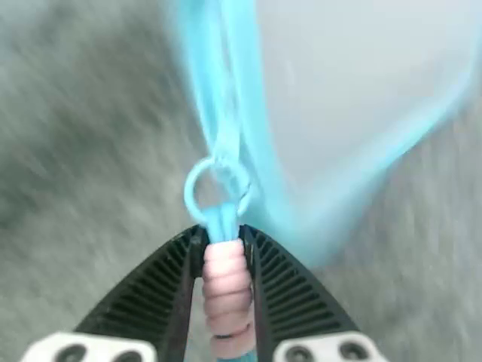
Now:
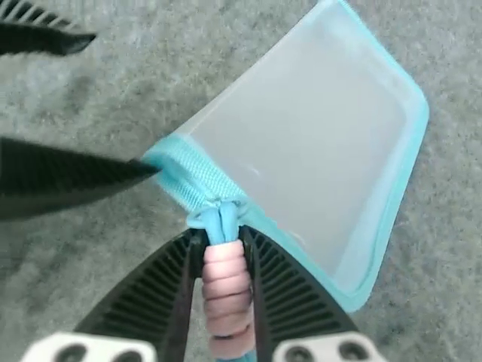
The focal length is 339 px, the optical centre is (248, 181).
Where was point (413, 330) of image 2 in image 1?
[424, 315]
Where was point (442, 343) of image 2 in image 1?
[454, 330]
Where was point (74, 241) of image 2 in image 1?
[32, 195]
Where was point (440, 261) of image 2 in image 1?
[457, 239]
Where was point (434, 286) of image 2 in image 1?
[449, 268]
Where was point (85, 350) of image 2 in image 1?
on the gripper
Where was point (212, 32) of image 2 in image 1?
out of view
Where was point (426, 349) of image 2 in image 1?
[437, 337]
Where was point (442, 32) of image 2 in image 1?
out of view
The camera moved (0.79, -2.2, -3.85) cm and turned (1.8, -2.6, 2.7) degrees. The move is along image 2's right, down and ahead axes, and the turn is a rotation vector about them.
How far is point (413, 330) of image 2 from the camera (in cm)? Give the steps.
Same point in image 1: (424, 315)
Lens distortion: small
Without the rotation = (424, 315) rotated by (-1.8, 2.6, -2.7) degrees = (453, 322)
Parallax in x = 453 - 413 = 40 px
Pixels from centre = 453 - 248 = 205 px
Depth = (focal length * move right - pixels from centre * move ahead) / parallax = (339 * 0.79 - 205 * (-3.85)) / 40 = (267.81 - (-789.25)) / 40 = 1057.06 / 40 = 26.4 cm
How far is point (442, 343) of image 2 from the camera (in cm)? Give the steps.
Same point in image 1: (454, 330)
Lens distortion: small
Without the rotation = (454, 330) rotated by (-1.8, 2.6, -2.7) degrees = (486, 337)
Parallax in x = 486 - 442 = 44 px
Pixels from centre = 486 - 248 = 238 px
Depth = (focal length * move right - pixels from centre * move ahead) / parallax = (339 * 0.79 - 238 * (-3.85)) / 44 = (267.81 - (-916.3)) / 44 = 1184.11 / 44 = 26.9 cm
